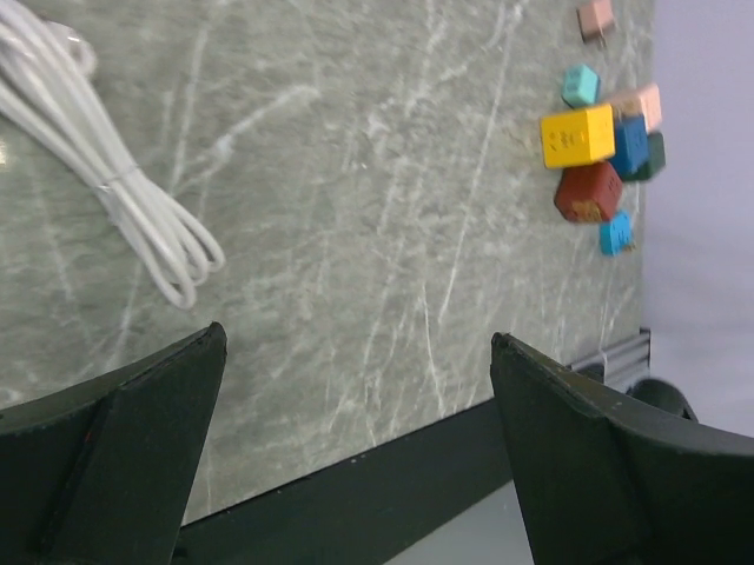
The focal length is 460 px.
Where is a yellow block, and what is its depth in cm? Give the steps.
Position in the image: (580, 135)
Opposite edges: (543, 141), (613, 131)
Apparent span = √((613 - 543)² + (141 - 131)²) = 71 px
True span ≈ 7.8 cm
Depth = focal length × true span / apparent span = 460 × 7.8 / 71 = 50.5 cm
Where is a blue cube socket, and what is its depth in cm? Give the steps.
Position in the image: (580, 93)
Opposite edges: (563, 85), (600, 85)
Apparent span = 600 - 563 = 37 px
True span ≈ 4.6 cm
Depth = focal length × true span / apparent span = 460 × 4.6 / 37 = 57.2 cm
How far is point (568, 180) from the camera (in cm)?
57.5
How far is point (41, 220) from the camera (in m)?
0.26
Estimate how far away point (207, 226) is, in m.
0.32
